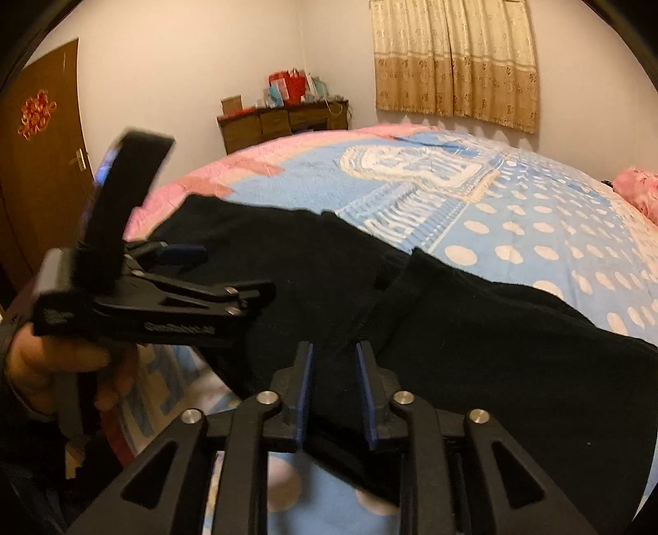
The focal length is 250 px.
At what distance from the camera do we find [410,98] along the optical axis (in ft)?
5.628

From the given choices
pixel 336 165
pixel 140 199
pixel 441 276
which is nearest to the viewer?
pixel 140 199

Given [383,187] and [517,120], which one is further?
[517,120]

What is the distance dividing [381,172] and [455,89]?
1.951m

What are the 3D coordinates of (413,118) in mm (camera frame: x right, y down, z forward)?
(751, -1509, 1875)

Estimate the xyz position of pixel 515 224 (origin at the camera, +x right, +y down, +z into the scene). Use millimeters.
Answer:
(230, -72, 249)

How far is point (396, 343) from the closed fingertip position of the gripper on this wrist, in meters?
0.034

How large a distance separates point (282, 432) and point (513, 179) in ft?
1.887

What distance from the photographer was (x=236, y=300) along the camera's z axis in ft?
0.463

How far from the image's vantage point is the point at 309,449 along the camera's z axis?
10.6 centimetres

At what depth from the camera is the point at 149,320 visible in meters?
0.092

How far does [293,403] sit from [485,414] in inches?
2.49

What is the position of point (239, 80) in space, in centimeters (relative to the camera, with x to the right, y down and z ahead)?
(-86.5, -188.5, 167.8)

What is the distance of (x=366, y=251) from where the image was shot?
188 mm

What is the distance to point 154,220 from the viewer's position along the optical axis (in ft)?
1.212

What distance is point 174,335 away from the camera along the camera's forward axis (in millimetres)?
102

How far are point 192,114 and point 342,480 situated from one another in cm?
240.8

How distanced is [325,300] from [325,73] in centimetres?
294.7

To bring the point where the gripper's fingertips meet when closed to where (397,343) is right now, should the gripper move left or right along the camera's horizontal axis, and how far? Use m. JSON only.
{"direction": "right", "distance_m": 0.034}

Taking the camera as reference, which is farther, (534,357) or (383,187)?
(383,187)

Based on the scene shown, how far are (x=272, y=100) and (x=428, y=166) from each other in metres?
2.190

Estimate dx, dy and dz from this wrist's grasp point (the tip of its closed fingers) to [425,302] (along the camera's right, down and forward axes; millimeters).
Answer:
(54, -25, 13)

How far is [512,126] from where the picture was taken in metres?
1.311

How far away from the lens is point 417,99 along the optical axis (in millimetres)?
1685

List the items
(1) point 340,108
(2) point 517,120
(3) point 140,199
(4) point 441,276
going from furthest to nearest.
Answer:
(1) point 340,108, (2) point 517,120, (4) point 441,276, (3) point 140,199

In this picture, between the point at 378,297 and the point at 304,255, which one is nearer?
the point at 378,297

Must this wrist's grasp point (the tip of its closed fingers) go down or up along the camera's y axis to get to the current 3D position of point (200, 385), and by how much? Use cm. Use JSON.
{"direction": "down", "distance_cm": 3.1}
